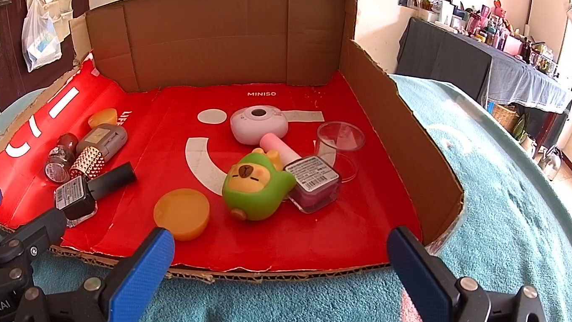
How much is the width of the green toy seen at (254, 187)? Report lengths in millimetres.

40 millimetres, roughly.

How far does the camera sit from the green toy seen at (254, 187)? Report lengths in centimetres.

The camera is 15.2 centimetres from the green toy seen at (254, 187).

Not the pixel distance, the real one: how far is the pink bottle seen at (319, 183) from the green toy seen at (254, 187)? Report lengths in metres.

I get 0.046 metres.

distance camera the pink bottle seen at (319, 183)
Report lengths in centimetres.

It's roughly 17.1 centimetres from the lens.

